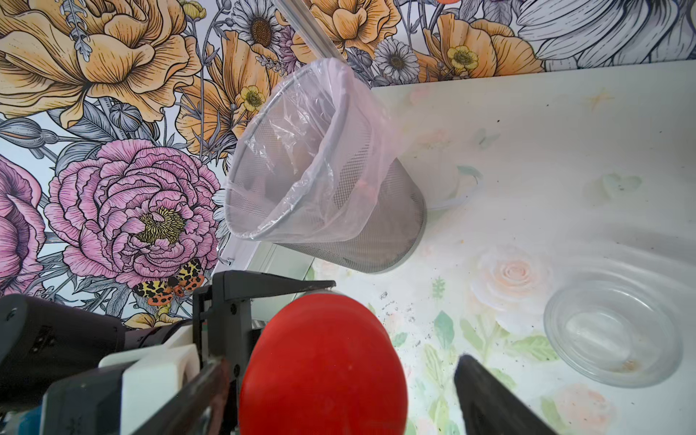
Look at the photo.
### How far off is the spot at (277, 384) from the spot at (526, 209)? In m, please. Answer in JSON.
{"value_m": 0.426}

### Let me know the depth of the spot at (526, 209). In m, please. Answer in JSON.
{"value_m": 0.372}

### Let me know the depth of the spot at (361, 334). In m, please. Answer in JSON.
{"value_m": 0.096}

